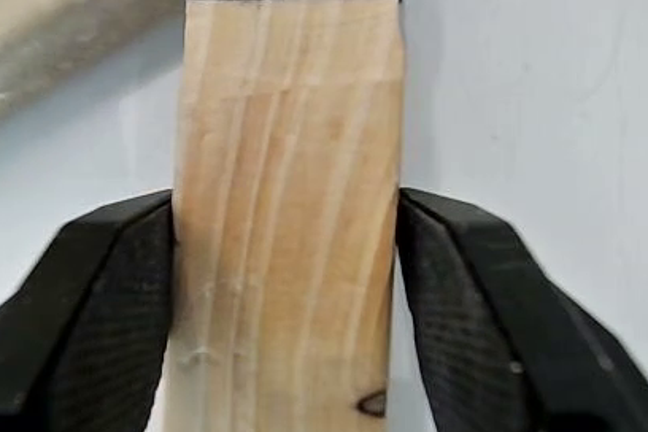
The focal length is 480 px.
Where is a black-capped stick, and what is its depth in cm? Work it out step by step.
Pixel: (291, 96)
Edges: (176, 205), (395, 216)
Size in pixels = sqrt((395 - 176)^2 + (216 - 205)^2) = 219 px
Physical size: about 3.8 cm
Depth = focal length * physical size / size in pixels = 480 * 3.8 / 219 = 8.3 cm
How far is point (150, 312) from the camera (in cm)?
7.9
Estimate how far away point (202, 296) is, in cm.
8.5
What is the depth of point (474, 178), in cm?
9.8
